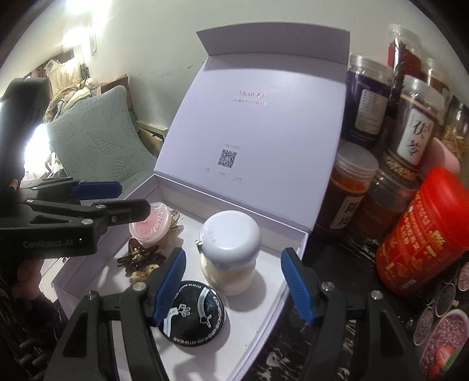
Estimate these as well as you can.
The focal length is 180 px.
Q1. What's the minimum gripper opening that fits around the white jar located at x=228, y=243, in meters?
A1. 0.046 meters

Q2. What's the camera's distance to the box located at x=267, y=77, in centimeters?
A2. 18.9 centimeters

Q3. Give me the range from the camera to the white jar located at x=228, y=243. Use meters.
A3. 0.129 meters

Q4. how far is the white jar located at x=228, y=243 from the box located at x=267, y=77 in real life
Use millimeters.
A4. 207 millimeters

